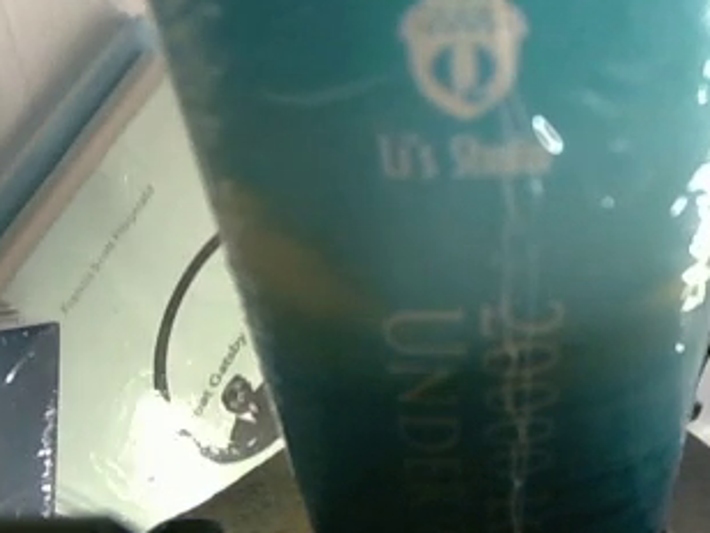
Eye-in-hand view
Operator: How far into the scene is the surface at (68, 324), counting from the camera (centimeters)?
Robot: Approx. 31.6 centimeters
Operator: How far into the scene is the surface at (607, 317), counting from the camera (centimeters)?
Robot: Approx. 6.1 centimeters
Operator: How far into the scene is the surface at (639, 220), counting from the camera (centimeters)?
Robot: Approx. 5.8 centimeters
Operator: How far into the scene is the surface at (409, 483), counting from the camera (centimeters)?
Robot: Approx. 7.1 centimeters
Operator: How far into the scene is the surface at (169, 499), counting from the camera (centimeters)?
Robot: Approx. 36.7 centimeters
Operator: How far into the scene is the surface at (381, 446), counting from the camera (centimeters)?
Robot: Approx. 6.9 centimeters
